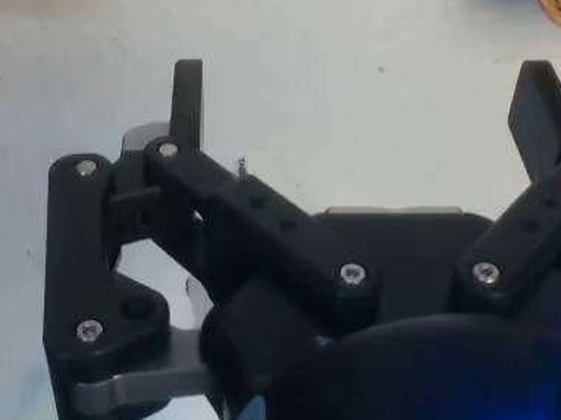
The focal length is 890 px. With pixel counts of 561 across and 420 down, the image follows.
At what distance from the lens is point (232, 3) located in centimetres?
48.8

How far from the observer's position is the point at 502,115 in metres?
0.552

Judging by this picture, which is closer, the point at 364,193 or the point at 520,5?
the point at 520,5

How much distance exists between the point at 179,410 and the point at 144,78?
0.713ft

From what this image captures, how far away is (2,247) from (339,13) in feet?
0.860

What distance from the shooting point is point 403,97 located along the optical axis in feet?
1.763

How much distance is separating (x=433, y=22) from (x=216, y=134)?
142mm

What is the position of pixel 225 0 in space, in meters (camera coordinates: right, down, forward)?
(-0.030, -0.114, 0.486)

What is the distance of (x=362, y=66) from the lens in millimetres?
521

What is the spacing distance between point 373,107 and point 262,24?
0.089m

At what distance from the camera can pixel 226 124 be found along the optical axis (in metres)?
0.534

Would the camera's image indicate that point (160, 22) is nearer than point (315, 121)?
Yes

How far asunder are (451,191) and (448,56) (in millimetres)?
100

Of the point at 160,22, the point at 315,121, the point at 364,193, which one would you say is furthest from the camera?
the point at 364,193

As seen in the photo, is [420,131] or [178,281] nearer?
[420,131]

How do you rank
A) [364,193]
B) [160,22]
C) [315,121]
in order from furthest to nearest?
[364,193]
[315,121]
[160,22]

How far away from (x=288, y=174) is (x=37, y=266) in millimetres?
178

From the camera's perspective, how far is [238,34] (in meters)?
0.500

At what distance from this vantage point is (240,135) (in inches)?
21.28

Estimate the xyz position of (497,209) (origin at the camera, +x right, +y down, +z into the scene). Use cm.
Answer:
(14.3, 0.0, 59.8)

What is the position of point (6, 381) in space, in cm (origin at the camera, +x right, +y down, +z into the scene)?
(-20.0, 12.5, 64.8)

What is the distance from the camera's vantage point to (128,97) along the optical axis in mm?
517

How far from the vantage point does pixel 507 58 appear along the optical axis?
52.9 cm
